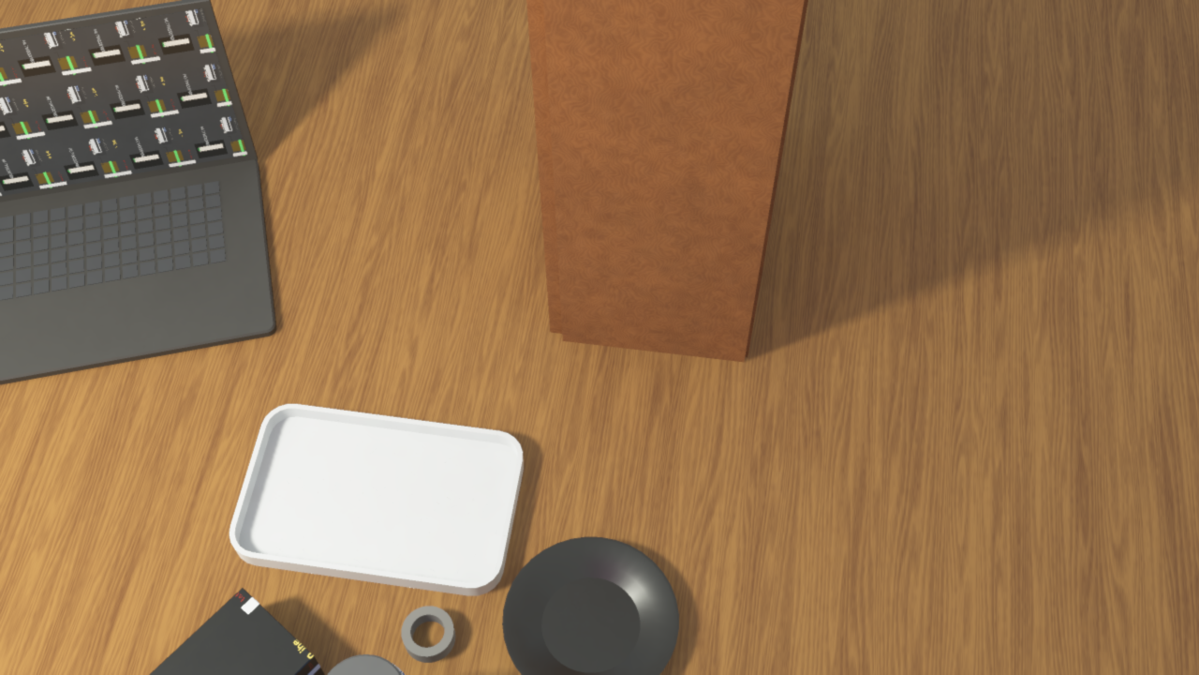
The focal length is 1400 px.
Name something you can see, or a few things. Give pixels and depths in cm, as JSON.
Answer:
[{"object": "tray", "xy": [379, 500], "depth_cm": 139.1}, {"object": "laptop", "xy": [125, 193], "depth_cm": 157.6}]

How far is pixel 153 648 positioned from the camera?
1.32 metres

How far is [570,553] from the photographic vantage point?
4.423 ft

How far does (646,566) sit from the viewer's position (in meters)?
1.34

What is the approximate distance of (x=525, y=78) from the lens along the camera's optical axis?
167.5 cm

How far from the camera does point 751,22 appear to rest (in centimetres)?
104.3

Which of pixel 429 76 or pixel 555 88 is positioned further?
pixel 429 76

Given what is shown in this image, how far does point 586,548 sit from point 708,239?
1.053ft

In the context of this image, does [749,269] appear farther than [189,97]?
No

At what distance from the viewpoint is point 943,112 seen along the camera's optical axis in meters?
1.64

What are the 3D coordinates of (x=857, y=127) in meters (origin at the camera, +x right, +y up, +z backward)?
(0.302, 0.246, -1.634)

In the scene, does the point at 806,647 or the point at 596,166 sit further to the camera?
the point at 806,647

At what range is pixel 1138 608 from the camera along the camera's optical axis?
1.33 m

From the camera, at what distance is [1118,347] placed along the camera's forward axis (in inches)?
58.23

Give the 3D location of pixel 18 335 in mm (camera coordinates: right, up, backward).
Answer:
(-617, 2, -1481)

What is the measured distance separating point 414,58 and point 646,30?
26.99 inches

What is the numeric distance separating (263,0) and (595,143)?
73.5 cm

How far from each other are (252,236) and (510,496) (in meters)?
0.43
